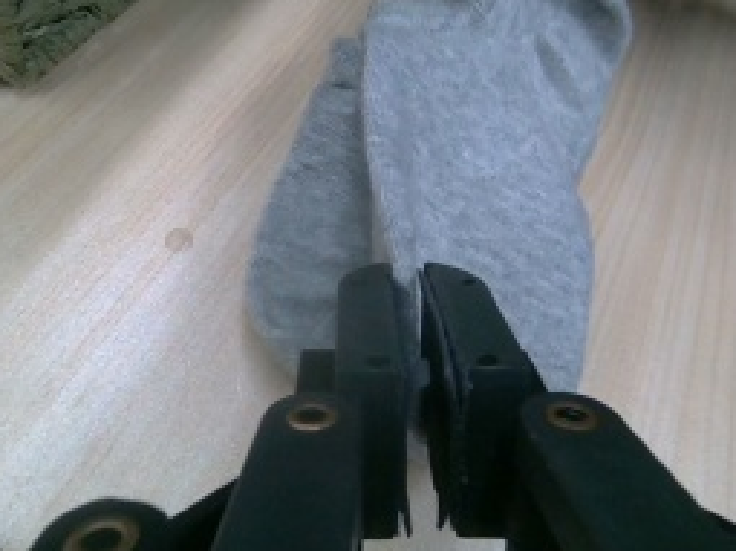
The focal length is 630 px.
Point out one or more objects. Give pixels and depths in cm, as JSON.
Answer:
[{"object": "sock", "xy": [486, 116], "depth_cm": 15.9}]

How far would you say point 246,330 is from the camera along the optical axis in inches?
5.00

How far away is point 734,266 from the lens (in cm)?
19.3

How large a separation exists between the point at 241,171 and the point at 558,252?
78mm

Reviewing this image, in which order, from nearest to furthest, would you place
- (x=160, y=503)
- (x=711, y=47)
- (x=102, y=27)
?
(x=160, y=503) < (x=102, y=27) < (x=711, y=47)

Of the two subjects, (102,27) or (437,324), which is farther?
(102,27)

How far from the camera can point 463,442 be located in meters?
0.075

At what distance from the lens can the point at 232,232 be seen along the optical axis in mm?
144

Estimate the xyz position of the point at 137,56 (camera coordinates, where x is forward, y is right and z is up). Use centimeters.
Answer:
(15.9, -6.0, 5.7)

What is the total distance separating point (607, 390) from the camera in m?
0.156

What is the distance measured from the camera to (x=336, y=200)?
13.5 cm

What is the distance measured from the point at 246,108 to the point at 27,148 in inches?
2.11

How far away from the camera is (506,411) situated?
74 mm

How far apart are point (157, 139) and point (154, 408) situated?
6.6cm

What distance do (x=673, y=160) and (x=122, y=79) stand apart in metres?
0.171

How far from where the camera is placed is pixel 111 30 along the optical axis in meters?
0.161

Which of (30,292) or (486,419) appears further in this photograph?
(30,292)

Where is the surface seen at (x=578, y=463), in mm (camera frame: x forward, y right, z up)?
(61, 20, -18)
